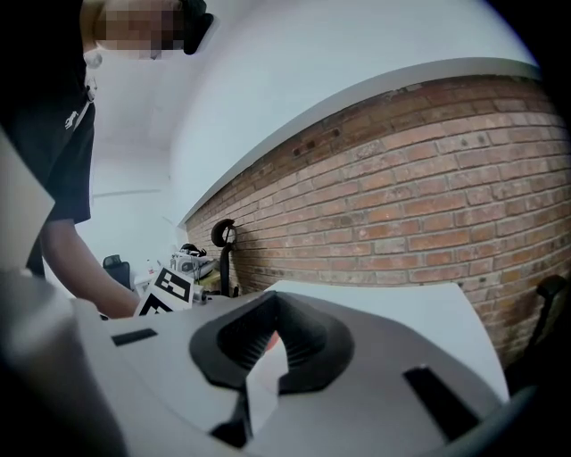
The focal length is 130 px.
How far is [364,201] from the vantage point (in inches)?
17.09

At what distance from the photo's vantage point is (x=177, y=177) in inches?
59.73

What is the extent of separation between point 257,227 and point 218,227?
0.227 metres

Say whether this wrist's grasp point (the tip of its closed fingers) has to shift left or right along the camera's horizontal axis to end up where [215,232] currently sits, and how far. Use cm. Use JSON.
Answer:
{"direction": "left", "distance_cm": 35.6}

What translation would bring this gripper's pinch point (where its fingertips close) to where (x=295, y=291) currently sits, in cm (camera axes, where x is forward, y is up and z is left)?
(47.0, -23.5, -5.3)

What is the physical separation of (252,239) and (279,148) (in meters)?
0.550

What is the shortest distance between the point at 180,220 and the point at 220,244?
1406 millimetres

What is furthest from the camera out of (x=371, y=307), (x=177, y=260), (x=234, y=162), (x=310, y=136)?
(x=177, y=260)

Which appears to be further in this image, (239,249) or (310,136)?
(239,249)

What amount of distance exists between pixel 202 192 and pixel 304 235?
86.9 centimetres

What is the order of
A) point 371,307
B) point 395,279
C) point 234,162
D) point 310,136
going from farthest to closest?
1. point 234,162
2. point 310,136
3. point 395,279
4. point 371,307

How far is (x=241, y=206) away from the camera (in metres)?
0.875

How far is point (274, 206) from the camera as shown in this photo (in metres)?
0.694

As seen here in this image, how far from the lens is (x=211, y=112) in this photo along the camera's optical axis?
0.764 m

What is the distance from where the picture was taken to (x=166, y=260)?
1680 mm

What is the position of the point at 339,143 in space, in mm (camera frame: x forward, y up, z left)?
(449, 324, -207)

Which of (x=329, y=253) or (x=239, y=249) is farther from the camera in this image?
(x=239, y=249)

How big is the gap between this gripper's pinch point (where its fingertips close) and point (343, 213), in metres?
0.457

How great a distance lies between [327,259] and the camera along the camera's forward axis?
0.550m

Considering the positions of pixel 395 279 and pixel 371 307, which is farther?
pixel 395 279

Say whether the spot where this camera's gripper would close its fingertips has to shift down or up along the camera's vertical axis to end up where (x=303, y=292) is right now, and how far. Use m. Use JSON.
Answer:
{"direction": "down", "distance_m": 0.229}

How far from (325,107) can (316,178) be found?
0.267 meters

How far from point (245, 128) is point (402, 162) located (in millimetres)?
675

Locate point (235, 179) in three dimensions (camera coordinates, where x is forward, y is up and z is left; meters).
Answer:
(0.880, 0.333, 0.350)

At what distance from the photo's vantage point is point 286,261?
69.2cm

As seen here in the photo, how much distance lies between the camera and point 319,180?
1.724 feet

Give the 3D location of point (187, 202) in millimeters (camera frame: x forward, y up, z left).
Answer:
(1241, 271, 1035)
